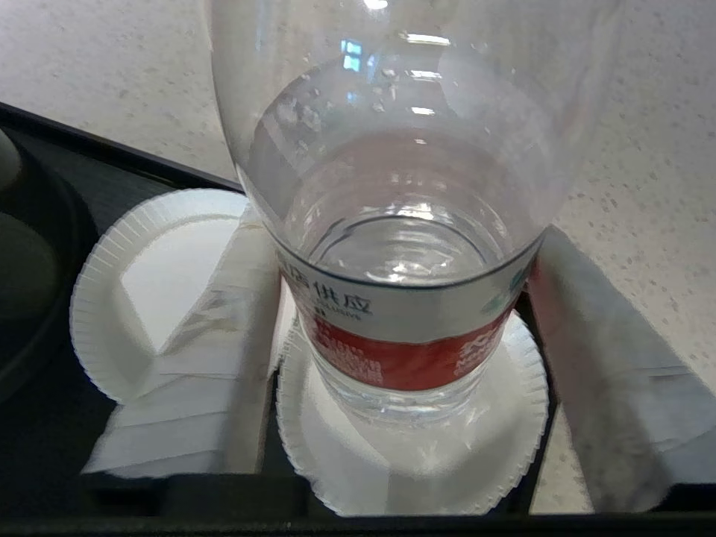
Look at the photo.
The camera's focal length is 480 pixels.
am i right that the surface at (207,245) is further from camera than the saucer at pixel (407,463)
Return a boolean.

true

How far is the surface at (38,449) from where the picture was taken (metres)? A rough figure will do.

about 0.20 metres

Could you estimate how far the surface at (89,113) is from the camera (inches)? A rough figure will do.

about 11 inches

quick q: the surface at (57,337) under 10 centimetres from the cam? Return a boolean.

false

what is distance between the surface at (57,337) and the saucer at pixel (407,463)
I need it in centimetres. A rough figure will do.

about 16 centimetres

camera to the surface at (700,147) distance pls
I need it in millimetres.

about 236 millimetres

